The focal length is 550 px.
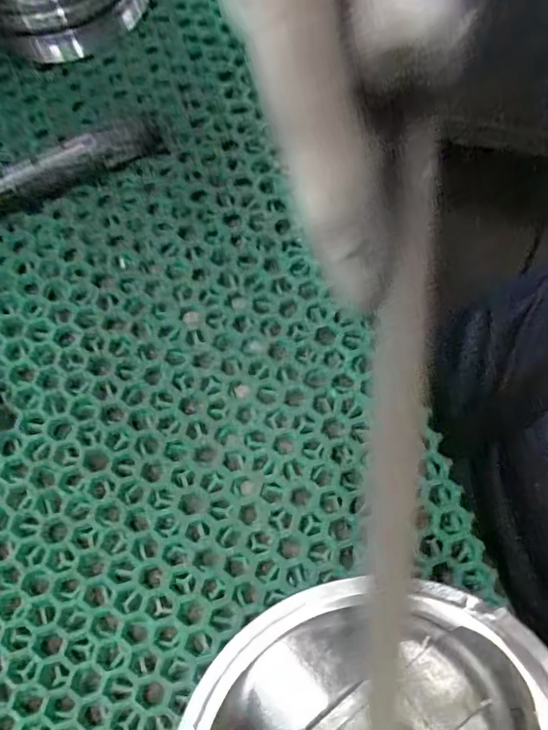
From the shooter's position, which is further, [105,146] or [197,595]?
[105,146]

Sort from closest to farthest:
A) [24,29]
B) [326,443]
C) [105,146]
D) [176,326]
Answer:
[326,443], [176,326], [105,146], [24,29]

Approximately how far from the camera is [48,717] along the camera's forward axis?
0.606ft

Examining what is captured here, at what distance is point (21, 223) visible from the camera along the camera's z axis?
301mm

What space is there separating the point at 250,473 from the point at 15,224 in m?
0.16

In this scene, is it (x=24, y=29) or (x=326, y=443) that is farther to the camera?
(x=24, y=29)

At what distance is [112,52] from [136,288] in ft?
0.46

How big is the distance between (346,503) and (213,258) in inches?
5.16

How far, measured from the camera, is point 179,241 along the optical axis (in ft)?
0.94

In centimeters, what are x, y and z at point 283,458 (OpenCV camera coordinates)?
(0.5, 4.1, 22.4)

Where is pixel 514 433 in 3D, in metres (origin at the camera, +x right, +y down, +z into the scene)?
(0.149, 0.043, 0.320)

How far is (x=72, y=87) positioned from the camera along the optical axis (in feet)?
1.12

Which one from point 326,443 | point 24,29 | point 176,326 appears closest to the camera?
point 326,443

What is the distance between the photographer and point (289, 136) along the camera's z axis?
140 mm

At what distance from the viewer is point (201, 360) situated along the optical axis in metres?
0.25

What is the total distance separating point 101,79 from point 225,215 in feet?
0.35

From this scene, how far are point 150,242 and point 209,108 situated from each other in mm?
81

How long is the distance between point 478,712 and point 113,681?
131mm

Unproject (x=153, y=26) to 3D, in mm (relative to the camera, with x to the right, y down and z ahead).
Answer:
(-54, -159, 356)

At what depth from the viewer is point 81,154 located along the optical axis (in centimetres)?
29.8

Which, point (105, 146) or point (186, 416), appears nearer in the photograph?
point (186, 416)

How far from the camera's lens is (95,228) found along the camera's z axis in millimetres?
297

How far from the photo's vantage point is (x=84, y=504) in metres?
0.23
